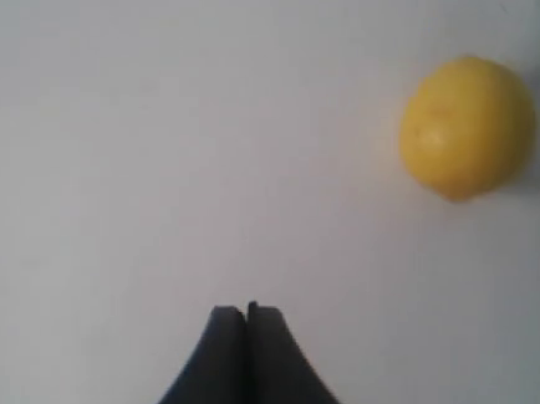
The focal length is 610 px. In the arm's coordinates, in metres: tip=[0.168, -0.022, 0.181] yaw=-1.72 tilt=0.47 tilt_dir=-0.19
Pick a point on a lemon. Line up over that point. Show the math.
Lemon: pixel (467, 126)
Going straight down, the gripper lands at: (233, 296)
Gap right in the image ≈ 0.092 m
Gap up in the image ≈ 0.070 m
Image right, in the arm's axes = (cos(yaw), sin(yaw)) = (cos(-1.72), sin(-1.72)) = (-0.149, -0.989)
Image up, in the arm's axes = (-sin(yaw), cos(yaw)) = (0.989, -0.149)
Move = gap right · image right + gap up · image up = 0.092 · (-0.149, -0.989) + 0.070 · (0.989, -0.149) = (0.056, -0.101) m
Target = tip + move = (0.168, -0.022) + (0.056, -0.101) = (0.224, -0.123) m
Distance to move = √(0.056² + (-0.101)²) = 0.115 m
Lined up already (within 0.02 m)? 0.115 ≥ 0.02, so no
